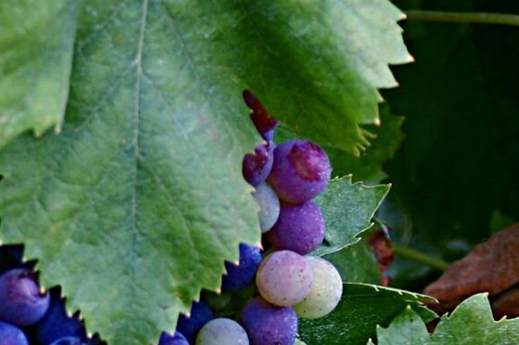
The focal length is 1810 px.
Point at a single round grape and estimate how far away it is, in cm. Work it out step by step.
Position in the image: (300, 171)
Edges: (291, 205), (307, 140)
Size in pixels = √((307 - 291)² + (205 - 140)²) = 67 px
Real size ≈ 1.5 cm
Distance from the camera = focal length × real size / size in pixels = 1810 × 1.5 / 67 = 40.5 cm
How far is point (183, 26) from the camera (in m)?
0.40
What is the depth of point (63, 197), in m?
0.39
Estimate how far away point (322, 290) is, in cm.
42.4
